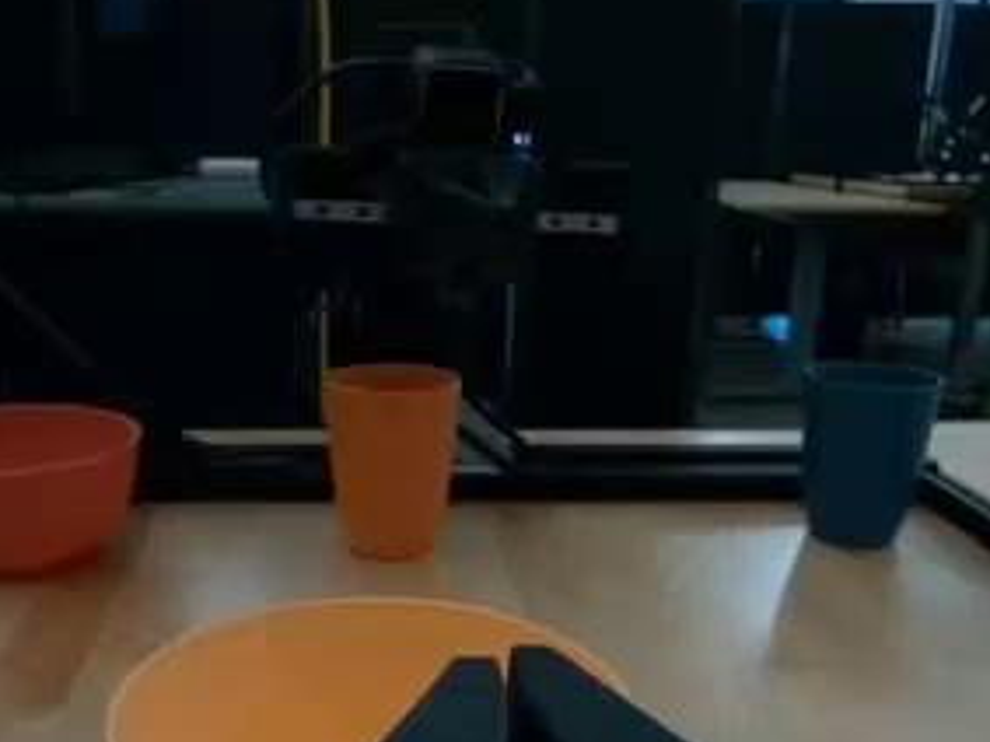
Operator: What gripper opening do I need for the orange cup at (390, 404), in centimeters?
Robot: Roughly 7.1 centimeters
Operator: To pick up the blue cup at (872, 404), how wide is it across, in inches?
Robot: Roughly 2.8 inches
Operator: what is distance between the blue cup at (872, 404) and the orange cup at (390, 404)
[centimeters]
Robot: Roughly 28.9 centimeters
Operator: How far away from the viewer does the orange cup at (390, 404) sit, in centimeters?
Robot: Roughly 62.5 centimeters
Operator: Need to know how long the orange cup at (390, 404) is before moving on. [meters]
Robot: Roughly 0.119 meters
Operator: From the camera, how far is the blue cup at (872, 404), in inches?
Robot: Roughly 26.3 inches
